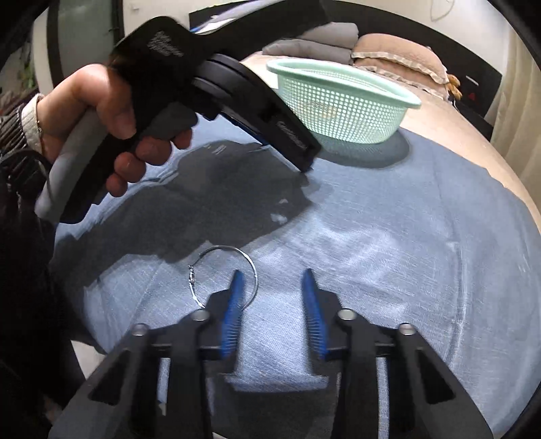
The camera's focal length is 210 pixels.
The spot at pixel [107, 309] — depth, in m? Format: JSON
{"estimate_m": 0.107}

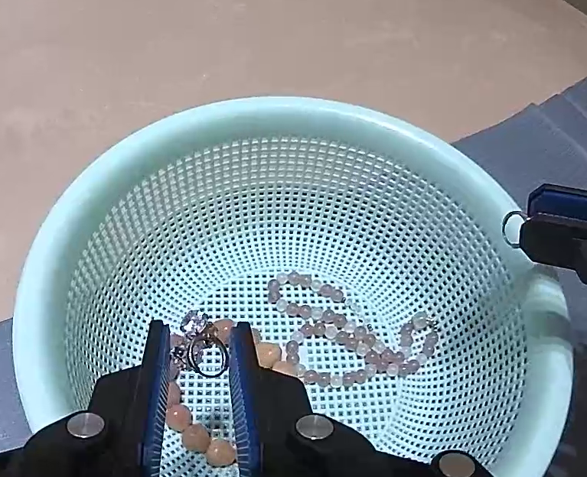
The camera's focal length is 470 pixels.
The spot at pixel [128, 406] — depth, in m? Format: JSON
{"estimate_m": 0.084}

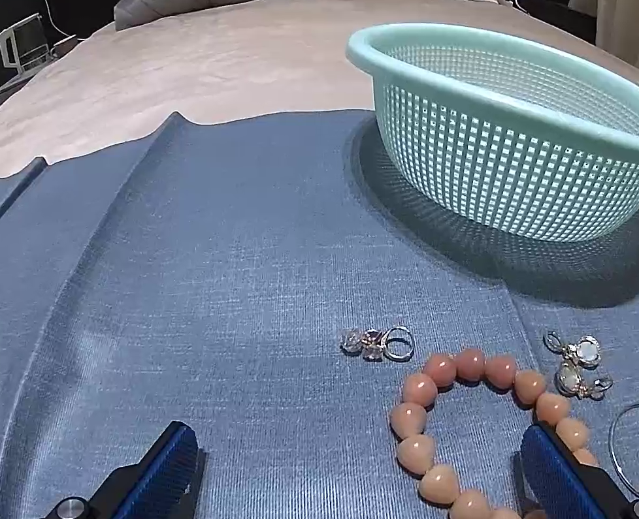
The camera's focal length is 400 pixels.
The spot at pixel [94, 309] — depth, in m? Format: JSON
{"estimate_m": 0.158}

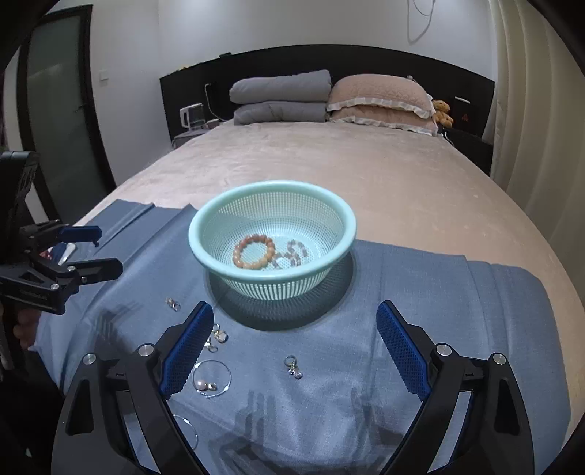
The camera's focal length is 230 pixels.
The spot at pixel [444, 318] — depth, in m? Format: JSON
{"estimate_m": 0.224}

